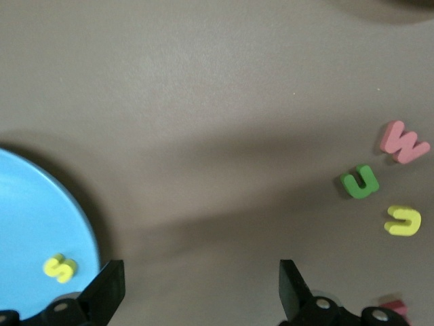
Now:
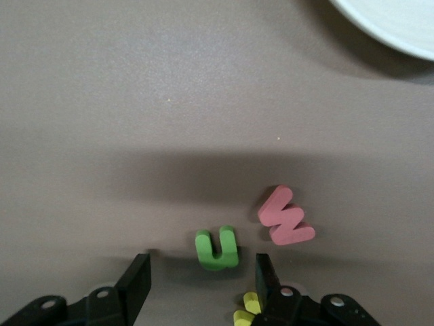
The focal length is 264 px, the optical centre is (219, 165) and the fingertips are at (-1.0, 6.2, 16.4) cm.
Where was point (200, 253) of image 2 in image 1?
[349, 189]
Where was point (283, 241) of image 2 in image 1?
[407, 159]
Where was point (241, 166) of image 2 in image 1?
[357, 118]
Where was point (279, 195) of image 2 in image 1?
[393, 128]
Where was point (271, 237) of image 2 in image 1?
[397, 159]
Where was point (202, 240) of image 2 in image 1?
[348, 179]
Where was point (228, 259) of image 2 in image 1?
[371, 186]
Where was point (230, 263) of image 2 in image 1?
[373, 188]
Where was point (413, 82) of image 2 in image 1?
out of view
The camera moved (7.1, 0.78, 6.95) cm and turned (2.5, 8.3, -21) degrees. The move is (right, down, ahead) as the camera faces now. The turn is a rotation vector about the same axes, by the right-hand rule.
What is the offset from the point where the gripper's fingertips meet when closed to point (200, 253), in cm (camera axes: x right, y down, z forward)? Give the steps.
Match in image 1: (349, 189)
Lens distortion: small
Corrected for the turn = (349, 189) rotated by (-2.5, -8.3, 21) degrees = (288, 235)
Parallax in x = 288 - 200 = 88 px
Pixels from centre = 288 - 219 = 69 px
Depth = (focal length × move right - pixels from centre × move ahead) / parallax = (264 × 7.1 - 69 × 6.95) / 88 = (1874.4 - 479.55) / 88 = 1394.85 / 88 = 15.9 cm
Right of the camera = (x - centre x) × depth / focal length = (200 - 219) × 15.9 / 264 = -1.1 cm
Down from the camera = (y - centre y) × depth / focal length = (253 - 165) × 15.9 / 264 = 5.3 cm
Offset = (right, down, depth) - fingertips = (-1.1, 5.3, 15.9) - (-1.0, 6.2, 16.4) = (-0.1, -0.9, -0.5) cm
Would the fingertips close on that exact spot? maybe
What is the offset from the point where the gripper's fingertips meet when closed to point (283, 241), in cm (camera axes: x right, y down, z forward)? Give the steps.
Match in image 1: (407, 159)
Lens distortion: small
Corrected for the turn = (407, 159) rotated by (-2.5, -8.3, 21) degrees = (345, 226)
Parallax in x = 345 - 283 = 62 px
Pixels from centre = 345 - 219 = 126 px
Depth = (focal length × move right - pixels from centre × move ahead) / parallax = (264 × 7.1 - 126 × 6.95) / 62 = (1874.4 - 875.7) / 62 = 998.7 / 62 = 16.1 cm
Right of the camera = (x - centre x) × depth / focal length = (283 - 219) × 16.1 / 264 = 3.9 cm
Down from the camera = (y - centre y) × depth / focal length = (241 - 165) × 16.1 / 264 = 4.6 cm
Offset = (right, down, depth) - fingertips = (3.9, 4.6, 16.1) - (-1.0, 6.2, 16.4) = (4.9, -1.6, -0.3) cm
Would the fingertips close on that exact spot? no
